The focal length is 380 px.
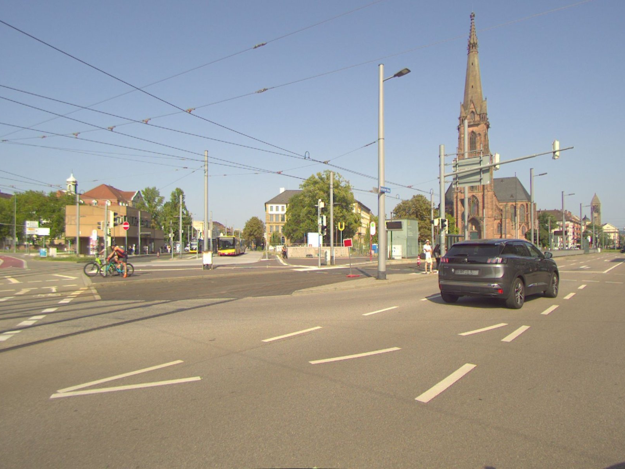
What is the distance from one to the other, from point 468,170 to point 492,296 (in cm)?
1462

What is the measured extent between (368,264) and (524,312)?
22598mm

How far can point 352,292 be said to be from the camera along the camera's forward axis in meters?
12.6

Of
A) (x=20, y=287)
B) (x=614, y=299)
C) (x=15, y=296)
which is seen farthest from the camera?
(x=20, y=287)

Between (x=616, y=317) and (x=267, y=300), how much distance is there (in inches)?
324

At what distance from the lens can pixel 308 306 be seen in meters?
9.96

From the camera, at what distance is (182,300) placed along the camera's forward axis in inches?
442

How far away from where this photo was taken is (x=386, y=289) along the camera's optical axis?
13.6 m

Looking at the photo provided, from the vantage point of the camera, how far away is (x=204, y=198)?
2565 centimetres

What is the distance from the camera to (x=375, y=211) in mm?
16759

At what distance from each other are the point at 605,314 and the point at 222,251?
170 ft

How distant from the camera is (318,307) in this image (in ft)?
32.4

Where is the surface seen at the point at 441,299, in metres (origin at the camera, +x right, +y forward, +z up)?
(3.26, 9.78, -1.57)

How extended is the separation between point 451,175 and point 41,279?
21547mm

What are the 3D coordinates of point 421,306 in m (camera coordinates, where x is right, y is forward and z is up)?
(2.69, 9.63, -1.72)

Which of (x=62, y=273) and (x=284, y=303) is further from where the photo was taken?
(x=62, y=273)

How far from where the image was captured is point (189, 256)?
143ft

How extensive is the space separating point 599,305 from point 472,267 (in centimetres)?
381

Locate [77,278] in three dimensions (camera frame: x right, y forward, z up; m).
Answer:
(-10.91, 17.54, -1.98)

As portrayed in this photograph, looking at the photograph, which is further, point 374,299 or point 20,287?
point 20,287

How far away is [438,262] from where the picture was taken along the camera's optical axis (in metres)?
9.11

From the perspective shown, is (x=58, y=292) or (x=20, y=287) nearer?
(x=58, y=292)

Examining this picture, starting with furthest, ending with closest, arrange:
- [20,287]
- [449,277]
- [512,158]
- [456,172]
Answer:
[456,172] > [512,158] > [20,287] > [449,277]
